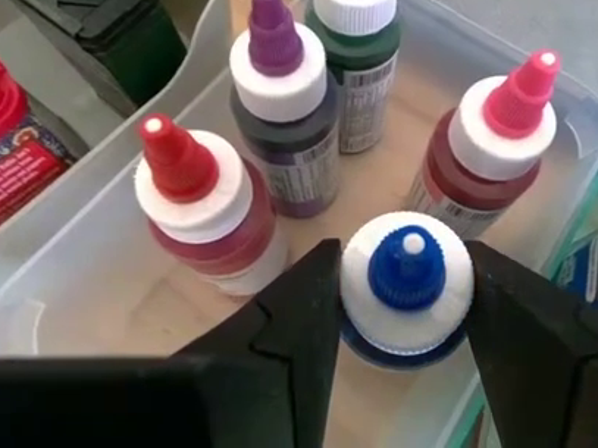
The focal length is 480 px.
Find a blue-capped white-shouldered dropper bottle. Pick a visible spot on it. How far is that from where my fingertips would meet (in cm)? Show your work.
Where the fingertips would meet: pixel (407, 262), depth ~ 10.9 cm
Blue-capped white-shouldered dropper bottle: pixel (404, 285), depth ~ 8.6 cm
Forward = object depth - fingertip depth = 8.6 - 10.9 = -2.3 cm
Right of the fingertips ~ -0.3 cm
Down from the fingertips ~ 0.0 cm
Distance = sqrt(forward**2 + right**2 + down**2) = sqrt((-2.3)**2 + (-0.3)**2 + 0.0**2) = 2.3 cm
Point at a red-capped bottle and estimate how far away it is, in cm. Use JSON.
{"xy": [194, 213], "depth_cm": 11.5}
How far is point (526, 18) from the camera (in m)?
1.350
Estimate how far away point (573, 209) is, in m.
0.153
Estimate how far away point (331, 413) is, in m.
0.187
